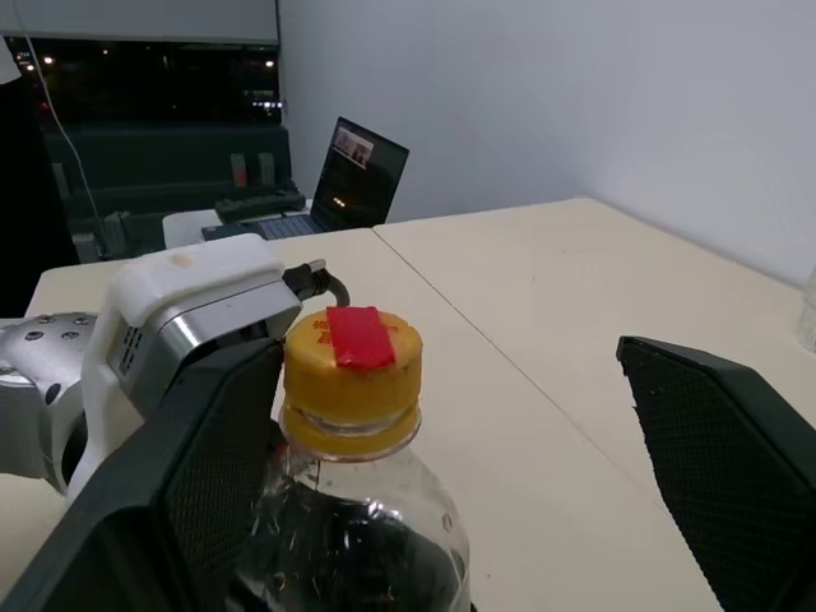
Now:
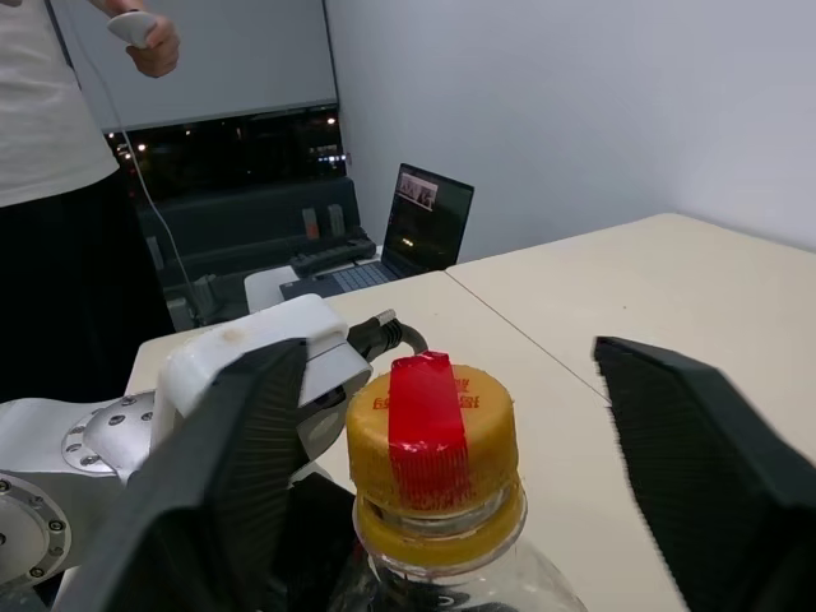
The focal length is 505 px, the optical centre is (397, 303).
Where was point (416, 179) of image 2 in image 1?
[352, 135]
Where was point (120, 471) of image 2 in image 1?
[39, 383]
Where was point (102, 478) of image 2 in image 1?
[19, 389]
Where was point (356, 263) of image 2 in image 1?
[284, 214]
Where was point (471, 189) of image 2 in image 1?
[405, 151]
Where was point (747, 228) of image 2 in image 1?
[650, 220]
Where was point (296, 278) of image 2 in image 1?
[219, 223]
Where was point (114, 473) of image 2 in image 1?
[32, 385]
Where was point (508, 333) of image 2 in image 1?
[427, 293]
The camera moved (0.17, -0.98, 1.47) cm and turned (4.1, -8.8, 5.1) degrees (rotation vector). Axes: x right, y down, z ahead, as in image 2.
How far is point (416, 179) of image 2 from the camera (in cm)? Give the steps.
Match in image 1: (352, 135)
Lens distortion: small
Without the rotation = (352, 135) rotated by (-4.1, 8.8, -5.1) degrees = (417, 176)
Parallax in y = 176 - 179 = -3 px, too small to triangulate
Estimated depth ≈ 91.7 cm
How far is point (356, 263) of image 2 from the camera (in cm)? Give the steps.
Match in image 1: (284, 214)
Lens distortion: small
Without the rotation = (284, 214) rotated by (-4.1, 8.8, -5.1) degrees = (358, 259)
Parallax in y = 259 - 263 = -4 px, too small to triangulate
Estimated depth ≈ 101.9 cm
